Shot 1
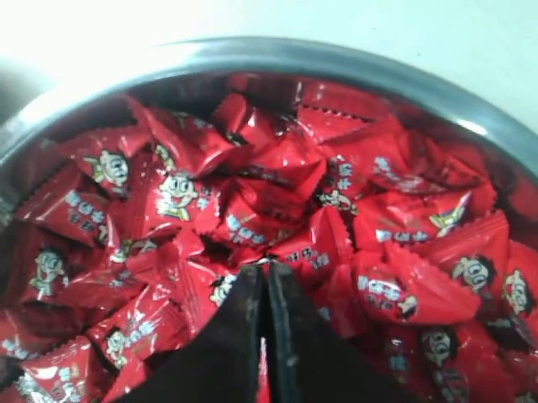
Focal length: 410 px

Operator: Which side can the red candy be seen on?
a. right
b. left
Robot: b. left
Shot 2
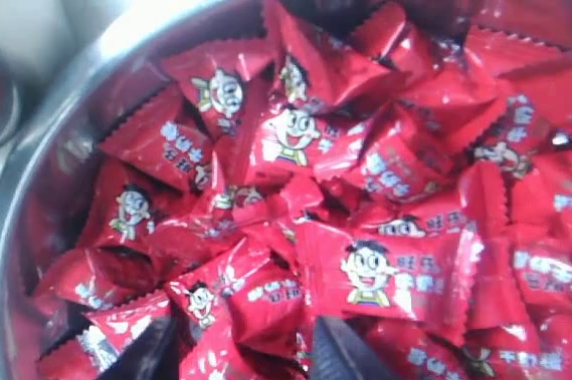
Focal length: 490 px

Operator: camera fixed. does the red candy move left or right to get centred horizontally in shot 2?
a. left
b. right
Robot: b. right
